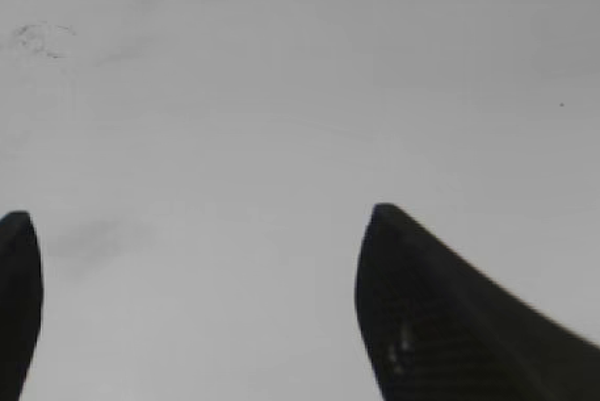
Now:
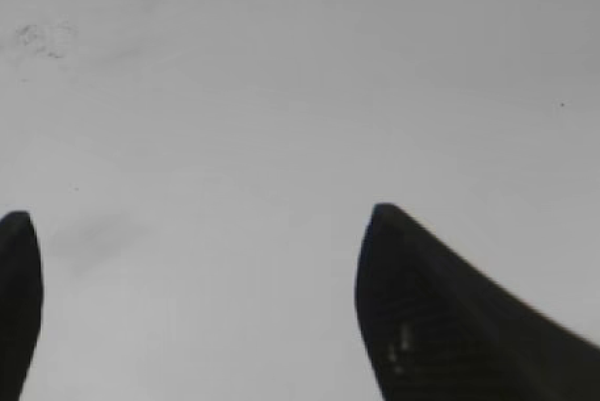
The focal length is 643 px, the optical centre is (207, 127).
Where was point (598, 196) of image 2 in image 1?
[595, 197]
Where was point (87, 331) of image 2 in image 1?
[85, 333]
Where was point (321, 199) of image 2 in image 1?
[318, 200]
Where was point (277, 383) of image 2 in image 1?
[275, 384]
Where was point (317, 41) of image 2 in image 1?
[315, 42]
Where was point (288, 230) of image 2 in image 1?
[286, 232]
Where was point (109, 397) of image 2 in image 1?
[107, 399]
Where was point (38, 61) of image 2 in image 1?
[36, 61]
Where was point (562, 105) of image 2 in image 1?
[560, 106]
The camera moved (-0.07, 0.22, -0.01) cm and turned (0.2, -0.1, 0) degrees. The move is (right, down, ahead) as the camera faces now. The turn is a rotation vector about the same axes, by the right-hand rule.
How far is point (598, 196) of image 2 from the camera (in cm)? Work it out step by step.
Same point in image 1: (595, 197)
Lens distortion: small
Corrected for the turn = (595, 197) rotated by (-0.2, 0.1, 0) degrees = (597, 199)
Disparity in y = 199 - 196 = 3 px, too small to triangulate
Estimated depth ≈ 35.1 cm
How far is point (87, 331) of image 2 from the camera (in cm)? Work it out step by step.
Same point in image 1: (85, 333)
Lens distortion: small
Corrected for the turn = (85, 333) rotated by (-0.2, 0.1, 0) degrees = (86, 335)
Disparity in y = 335 - 331 = 4 px, too small to triangulate
Estimated depth ≈ 34.5 cm
